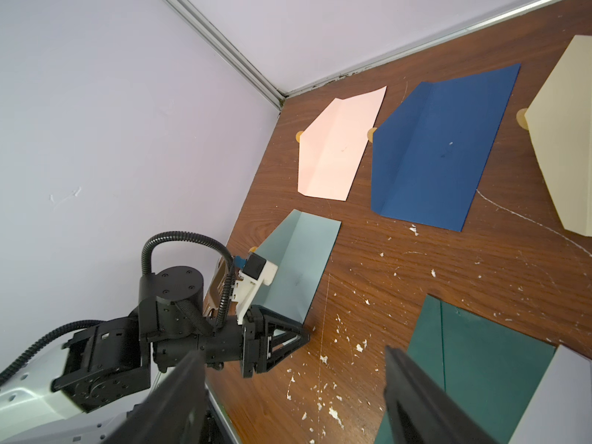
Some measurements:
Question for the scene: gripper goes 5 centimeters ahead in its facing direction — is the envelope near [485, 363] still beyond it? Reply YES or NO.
YES
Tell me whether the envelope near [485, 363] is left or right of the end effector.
right
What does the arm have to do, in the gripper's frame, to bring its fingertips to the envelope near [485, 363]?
20.4 centimeters right, 14.6 centimeters down, 10.5 centimeters forward
